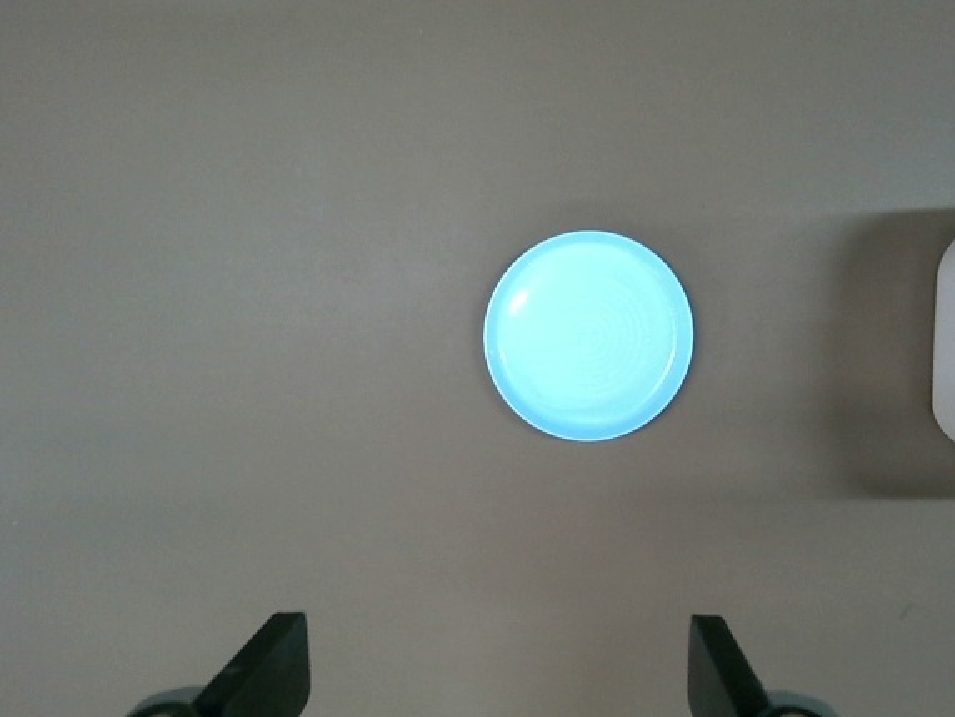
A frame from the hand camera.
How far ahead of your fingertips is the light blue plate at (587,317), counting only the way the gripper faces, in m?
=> 0.431 metres
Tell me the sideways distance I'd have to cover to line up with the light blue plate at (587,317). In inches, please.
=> right 2.1 inches
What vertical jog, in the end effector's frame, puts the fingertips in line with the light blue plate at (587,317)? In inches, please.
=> up 4.2 inches
